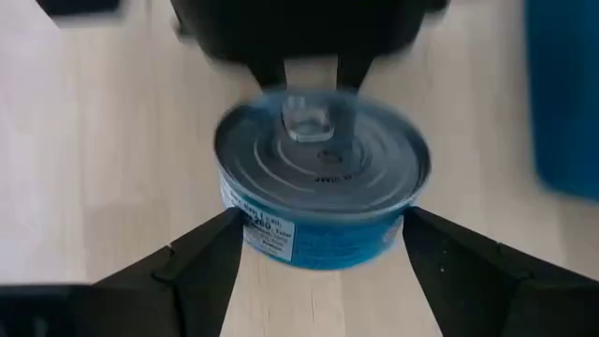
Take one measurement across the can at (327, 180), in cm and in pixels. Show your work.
True size ≈ 7.1 cm
Edges: (221, 180), (426, 180)
Size in the image = 426 − 221 = 205 px
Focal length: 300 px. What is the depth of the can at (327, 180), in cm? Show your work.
Depth = focal length × true size ÷ size in the image = 300 × 7.1 ÷ 205 = 10.4 cm
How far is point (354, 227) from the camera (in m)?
0.096
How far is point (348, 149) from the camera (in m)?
0.112
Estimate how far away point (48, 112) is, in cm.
16.9
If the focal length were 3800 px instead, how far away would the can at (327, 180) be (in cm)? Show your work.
Depth = focal length × true size ÷ size in the image = 3800 × 7.1 ÷ 205 = 131.6 cm
